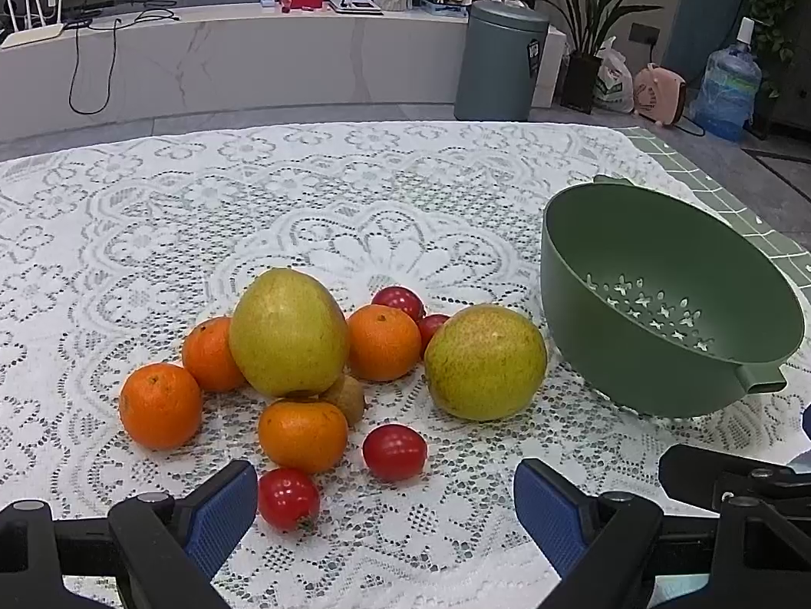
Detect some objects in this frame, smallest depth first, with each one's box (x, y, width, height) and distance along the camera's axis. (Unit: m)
- red cherry tomato: [259, 468, 61, 63], 0.256 m
- red cherry tomato: [362, 424, 65, 58], 0.286 m
- red cherry tomato: [372, 286, 53, 37], 0.370 m
- green plastic colander: [541, 178, 264, 239], 0.436 m
- gray trash can: [455, 1, 94, 120], 1.573 m
- blue water bottle: [690, 18, 73, 123], 2.092 m

